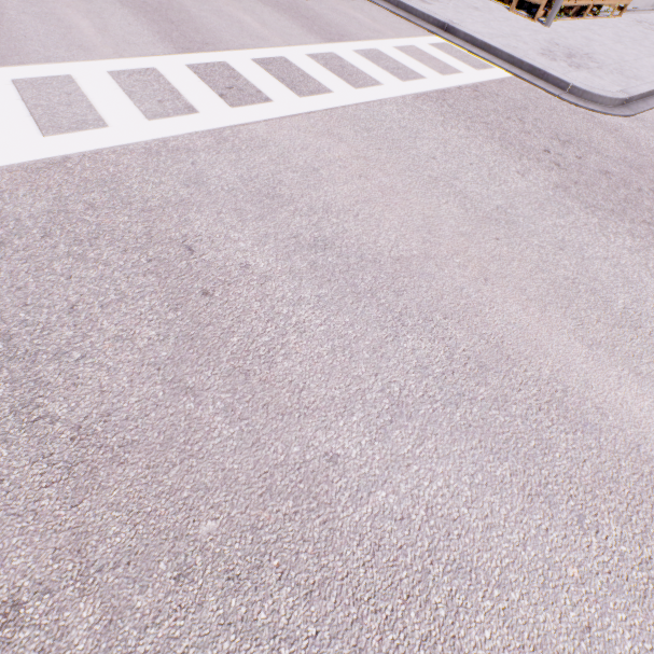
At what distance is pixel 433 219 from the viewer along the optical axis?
4909 mm

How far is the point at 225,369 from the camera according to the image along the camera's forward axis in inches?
122

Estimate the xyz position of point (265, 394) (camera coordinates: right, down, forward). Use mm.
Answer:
(-538, 595, 3014)

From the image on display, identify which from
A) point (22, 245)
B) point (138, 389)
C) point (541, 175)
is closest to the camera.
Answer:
point (138, 389)

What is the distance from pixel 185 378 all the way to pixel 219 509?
1.11m

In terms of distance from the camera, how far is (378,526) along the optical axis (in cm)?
254

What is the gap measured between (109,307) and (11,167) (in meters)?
2.70

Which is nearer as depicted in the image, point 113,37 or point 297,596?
point 297,596

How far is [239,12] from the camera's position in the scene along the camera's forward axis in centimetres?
901

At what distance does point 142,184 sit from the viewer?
14.5 ft

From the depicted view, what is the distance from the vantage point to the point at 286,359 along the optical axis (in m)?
3.25

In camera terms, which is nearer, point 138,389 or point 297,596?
point 297,596

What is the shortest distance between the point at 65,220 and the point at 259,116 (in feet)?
11.8

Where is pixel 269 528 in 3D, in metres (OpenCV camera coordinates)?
(-0.41, 1.43, 2.43)

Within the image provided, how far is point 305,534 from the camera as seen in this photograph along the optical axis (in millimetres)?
2443

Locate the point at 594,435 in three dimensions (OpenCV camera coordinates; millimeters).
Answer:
(2525, 1030, 3246)

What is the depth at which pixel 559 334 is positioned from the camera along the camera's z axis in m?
3.95

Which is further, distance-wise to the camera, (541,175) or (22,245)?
(541,175)

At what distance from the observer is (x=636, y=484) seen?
3.02 m

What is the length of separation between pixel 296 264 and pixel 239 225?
92 centimetres

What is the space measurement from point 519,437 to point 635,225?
4.89 metres

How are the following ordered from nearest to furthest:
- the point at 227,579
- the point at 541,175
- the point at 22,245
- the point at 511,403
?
the point at 227,579
the point at 511,403
the point at 22,245
the point at 541,175

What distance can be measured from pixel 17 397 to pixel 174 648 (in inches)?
84.5
